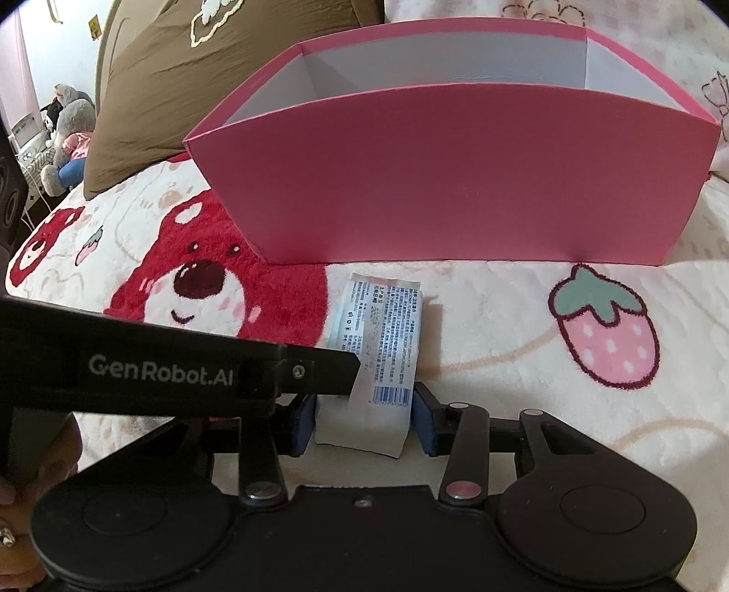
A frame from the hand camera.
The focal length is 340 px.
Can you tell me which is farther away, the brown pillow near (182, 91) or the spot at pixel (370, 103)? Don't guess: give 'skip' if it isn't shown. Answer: brown pillow near (182, 91)
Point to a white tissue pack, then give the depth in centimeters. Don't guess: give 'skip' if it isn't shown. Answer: (383, 337), 13.3 cm
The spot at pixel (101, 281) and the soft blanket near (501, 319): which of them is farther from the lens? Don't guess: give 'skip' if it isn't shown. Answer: spot at pixel (101, 281)
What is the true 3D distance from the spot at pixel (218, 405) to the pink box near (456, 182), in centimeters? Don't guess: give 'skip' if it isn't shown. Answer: 13.7
